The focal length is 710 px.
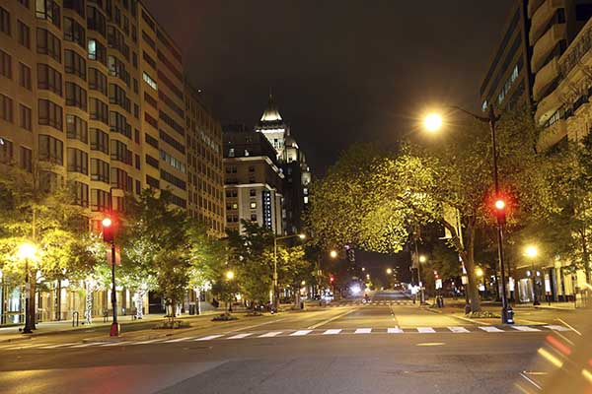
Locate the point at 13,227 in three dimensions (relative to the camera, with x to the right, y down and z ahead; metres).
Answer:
(-17.12, 1.82, 43.06)

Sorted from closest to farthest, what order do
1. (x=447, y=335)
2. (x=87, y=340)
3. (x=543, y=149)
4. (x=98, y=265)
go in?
(x=447, y=335) → (x=87, y=340) → (x=543, y=149) → (x=98, y=265)

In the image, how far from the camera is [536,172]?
36.2 m

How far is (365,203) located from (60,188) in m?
21.0

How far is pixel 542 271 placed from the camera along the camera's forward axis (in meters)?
77.2

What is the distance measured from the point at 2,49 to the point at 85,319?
26311 mm

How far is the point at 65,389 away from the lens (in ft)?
45.3

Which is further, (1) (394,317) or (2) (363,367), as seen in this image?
(1) (394,317)

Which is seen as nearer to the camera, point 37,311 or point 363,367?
point 363,367

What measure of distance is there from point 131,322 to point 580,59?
42.7 meters

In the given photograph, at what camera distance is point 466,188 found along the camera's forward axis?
120 ft

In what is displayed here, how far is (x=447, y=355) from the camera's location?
17625 mm

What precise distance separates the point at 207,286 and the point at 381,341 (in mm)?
58436

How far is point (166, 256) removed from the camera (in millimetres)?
45250

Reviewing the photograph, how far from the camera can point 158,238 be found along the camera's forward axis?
5166 cm

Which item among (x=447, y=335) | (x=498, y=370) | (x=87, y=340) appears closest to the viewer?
(x=498, y=370)

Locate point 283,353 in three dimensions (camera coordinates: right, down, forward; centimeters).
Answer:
(-34, 434, 1972)

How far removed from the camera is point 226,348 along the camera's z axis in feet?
74.8

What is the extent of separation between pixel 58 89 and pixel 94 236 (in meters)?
18.7

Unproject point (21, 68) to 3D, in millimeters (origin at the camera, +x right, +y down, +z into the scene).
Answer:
(-23560, -11040, 60969)

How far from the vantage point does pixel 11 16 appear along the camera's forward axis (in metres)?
59.4

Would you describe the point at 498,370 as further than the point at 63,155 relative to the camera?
No

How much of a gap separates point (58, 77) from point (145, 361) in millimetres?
53672
